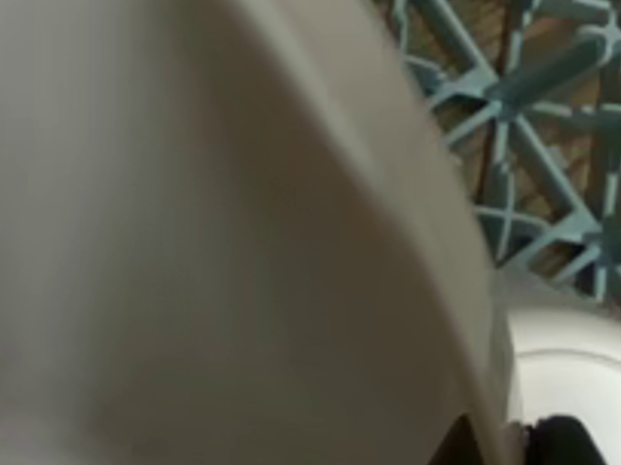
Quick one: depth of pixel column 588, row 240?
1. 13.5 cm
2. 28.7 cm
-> 2
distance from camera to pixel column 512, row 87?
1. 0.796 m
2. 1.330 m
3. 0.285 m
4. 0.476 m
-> 3
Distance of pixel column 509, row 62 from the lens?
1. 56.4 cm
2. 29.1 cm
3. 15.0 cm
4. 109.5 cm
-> 2
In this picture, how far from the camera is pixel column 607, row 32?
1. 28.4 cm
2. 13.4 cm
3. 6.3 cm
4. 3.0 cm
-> 1
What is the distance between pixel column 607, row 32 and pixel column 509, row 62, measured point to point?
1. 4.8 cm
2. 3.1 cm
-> 2
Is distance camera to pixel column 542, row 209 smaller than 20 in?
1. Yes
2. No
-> 1
